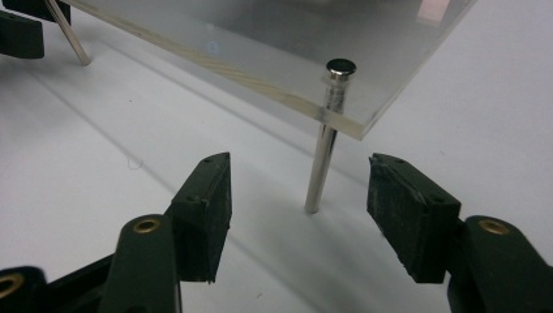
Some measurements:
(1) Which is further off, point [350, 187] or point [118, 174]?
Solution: point [118, 174]
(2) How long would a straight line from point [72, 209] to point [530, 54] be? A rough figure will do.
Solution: 10 inches
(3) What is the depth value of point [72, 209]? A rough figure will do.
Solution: 6 inches
